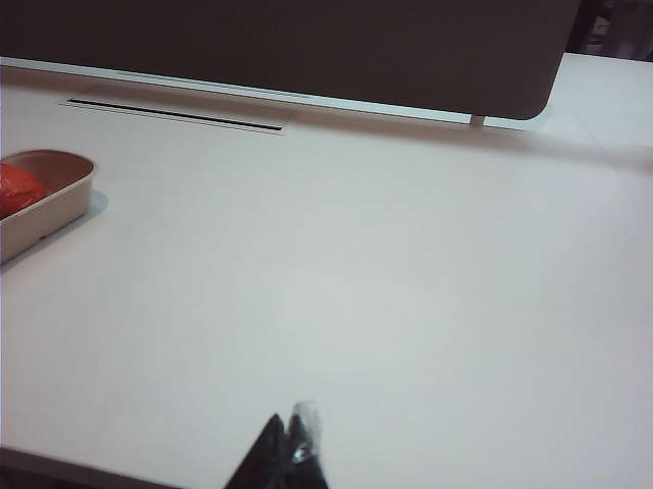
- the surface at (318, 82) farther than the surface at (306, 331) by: 45 cm
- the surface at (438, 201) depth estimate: 60 cm
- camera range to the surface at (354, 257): 48 cm
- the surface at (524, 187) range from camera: 65 cm
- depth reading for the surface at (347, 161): 68 cm
